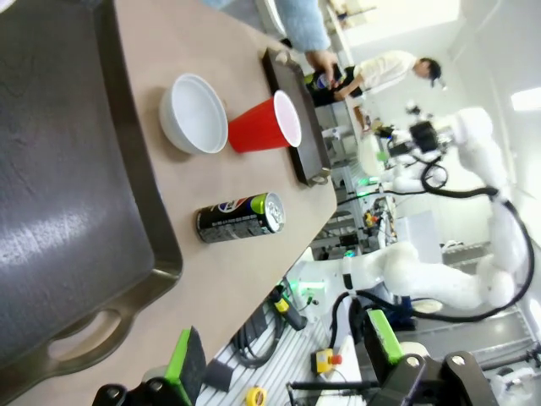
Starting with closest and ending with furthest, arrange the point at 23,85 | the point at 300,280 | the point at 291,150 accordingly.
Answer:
the point at 23,85
the point at 291,150
the point at 300,280

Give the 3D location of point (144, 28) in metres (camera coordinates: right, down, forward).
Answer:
(-0.190, -0.288, 0.403)

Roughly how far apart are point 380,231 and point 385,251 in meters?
2.589

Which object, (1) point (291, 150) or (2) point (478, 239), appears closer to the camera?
(1) point (291, 150)

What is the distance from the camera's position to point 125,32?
356 millimetres

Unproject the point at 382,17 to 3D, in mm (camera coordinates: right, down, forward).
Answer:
(1415, -2290, 2965)

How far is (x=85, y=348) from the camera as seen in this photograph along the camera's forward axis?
0.798 feet

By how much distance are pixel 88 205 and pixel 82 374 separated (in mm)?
171

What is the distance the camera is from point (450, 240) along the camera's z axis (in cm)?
377.7

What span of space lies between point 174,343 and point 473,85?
4.632 meters

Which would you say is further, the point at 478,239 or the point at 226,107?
the point at 478,239

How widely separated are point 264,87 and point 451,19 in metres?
3.817

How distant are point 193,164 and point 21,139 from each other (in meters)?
0.273

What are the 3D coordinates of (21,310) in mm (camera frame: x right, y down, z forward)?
(-207, 86, 193)

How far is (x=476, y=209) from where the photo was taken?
11.659ft

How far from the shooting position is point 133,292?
31.5 centimetres

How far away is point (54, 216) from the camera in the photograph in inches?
9.67

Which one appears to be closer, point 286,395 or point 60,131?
point 60,131

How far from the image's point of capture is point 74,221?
266mm

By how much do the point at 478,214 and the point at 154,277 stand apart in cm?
448.1

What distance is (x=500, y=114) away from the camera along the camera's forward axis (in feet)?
9.859

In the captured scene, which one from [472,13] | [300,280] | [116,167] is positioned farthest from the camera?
[472,13]

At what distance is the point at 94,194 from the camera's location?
29.4 centimetres
